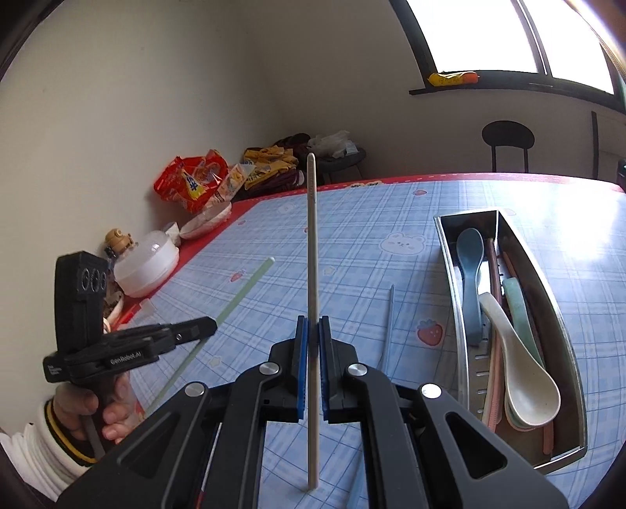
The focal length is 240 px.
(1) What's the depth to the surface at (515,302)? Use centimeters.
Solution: Estimated at 14.6 cm.
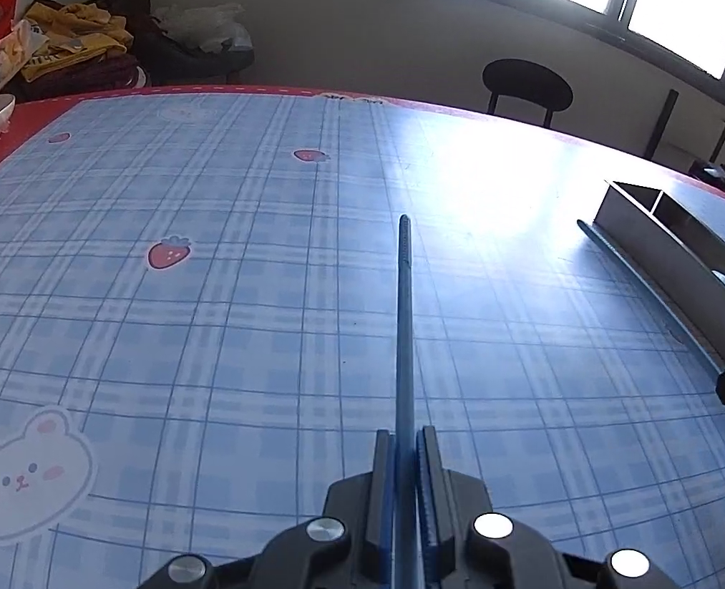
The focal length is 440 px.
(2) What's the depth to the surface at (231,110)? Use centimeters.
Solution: Estimated at 42.1 cm.
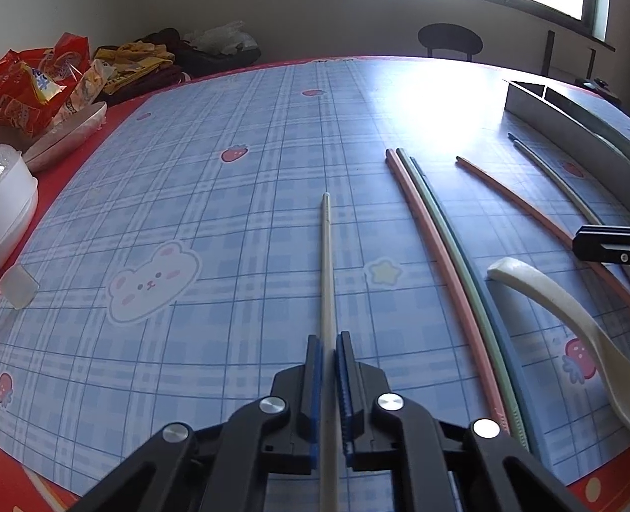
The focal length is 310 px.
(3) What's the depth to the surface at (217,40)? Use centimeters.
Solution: Estimated at 80.4 cm.
